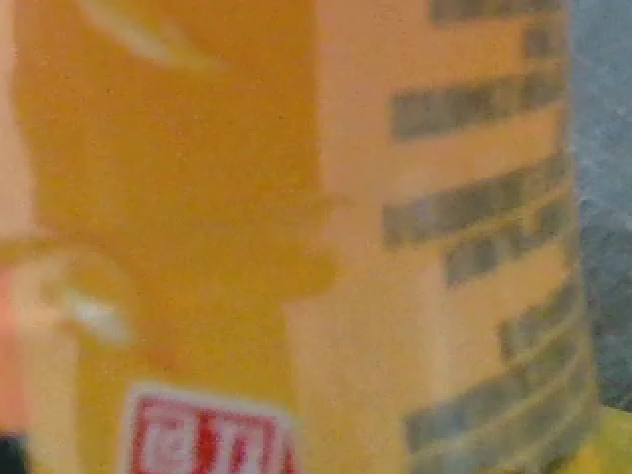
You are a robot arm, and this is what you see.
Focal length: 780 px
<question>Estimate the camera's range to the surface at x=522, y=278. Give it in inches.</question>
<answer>2.7 inches</answer>
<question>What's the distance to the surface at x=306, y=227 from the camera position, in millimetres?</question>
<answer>55 millimetres</answer>
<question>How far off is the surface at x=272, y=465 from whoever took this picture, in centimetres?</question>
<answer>5.6 centimetres</answer>
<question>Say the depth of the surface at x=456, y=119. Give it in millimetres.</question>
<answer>61 millimetres</answer>
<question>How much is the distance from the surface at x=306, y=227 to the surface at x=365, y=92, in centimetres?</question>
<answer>1.1 centimetres</answer>
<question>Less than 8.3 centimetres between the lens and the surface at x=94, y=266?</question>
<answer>Yes</answer>
